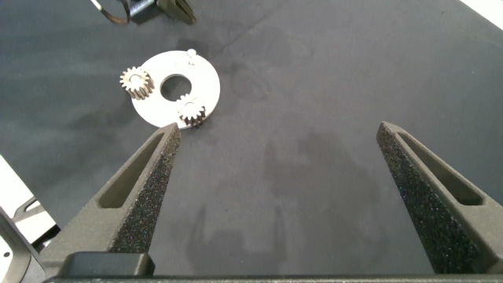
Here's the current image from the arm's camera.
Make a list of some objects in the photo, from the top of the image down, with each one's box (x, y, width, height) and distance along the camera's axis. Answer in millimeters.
- white round plate: [132, 51, 88, 78]; 392 mm
- white plastic gear: [119, 67, 34, 33]; 384 mm
- white plastic gear: [176, 94, 30, 33]; 369 mm

